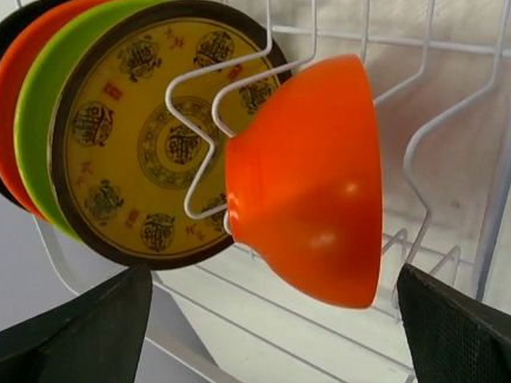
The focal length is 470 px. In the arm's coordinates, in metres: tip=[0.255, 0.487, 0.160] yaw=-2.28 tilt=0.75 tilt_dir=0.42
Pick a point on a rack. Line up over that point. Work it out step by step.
Rack: pixel (509, 60)
Where the gripper would land: (321, 231)
Offset right in the picture ≈ 0.020 m
Offset up in the picture ≈ 0.041 m
Picture right, in the arm's axes = (cos(yaw), sin(yaw)) = (cos(-2.28), sin(-2.28)) = (-0.651, -0.759)
Picture up, in the arm's axes = (-sin(yaw), cos(yaw)) = (0.759, -0.651)
Move = offset right × picture right + offset up × picture up = 0.020 × (-0.651, -0.759) + 0.041 × (0.759, -0.651) = (0.018, -0.042) m
Target = tip + move = (0.255, 0.487) + (0.018, -0.042) = (0.273, 0.445) m
Length of the move = √(0.018² + (-0.042)²) = 0.046 m
Lined up before the move (within 0.02 m)? 0.046 ≥ 0.02, so no
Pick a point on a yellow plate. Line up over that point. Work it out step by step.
Yellow plate: pixel (124, 158)
Where the gripper would land: (321, 231)
Offset right in the picture ≈ -0.126 m
Offset up in the picture ≈ -0.012 m, after correcting for the viewing angle (in raw pixels, the point is above the landing spot)
Picture right, in the arm's axes = (cos(yaw), sin(yaw)) = (cos(-2.28), sin(-2.28)) = (-0.651, -0.759)
Picture up, in the arm's axes = (-sin(yaw), cos(yaw)) = (0.759, -0.651)
Move = offset right × picture right + offset up × picture up = -0.126 × (-0.651, -0.759) + (-0.012) × (0.759, -0.651) = (0.073, 0.103) m
Target = tip + move = (0.255, 0.487) + (0.073, 0.103) = (0.328, 0.590) m
Length of the move = √(0.073² + 0.103²) = 0.126 m
Lined up before the move (within 0.02 m)? 0.126 ≥ 0.02, so no
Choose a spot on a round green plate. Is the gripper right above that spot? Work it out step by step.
Round green plate: pixel (64, 51)
Where the gripper would land: (321, 231)
Offset right in the picture ≈ -0.145 m
Offset up in the picture ≈ 0.042 m
Picture right, in the arm's axes = (cos(yaw), sin(yaw)) = (cos(-2.28), sin(-2.28)) = (-0.651, -0.759)
Picture up, in the arm's axes = (-sin(yaw), cos(yaw)) = (0.759, -0.651)
Move = offset right × picture right + offset up × picture up = -0.145 × (-0.651, -0.759) + 0.042 × (0.759, -0.651) = (0.126, 0.083) m
Target = tip + move = (0.255, 0.487) + (0.126, 0.083) = (0.381, 0.570) m
Length of the move = √(0.126² + 0.083²) = 0.151 m
Lined up (within 0.02 m)? 0.151 ≥ 0.02, so no
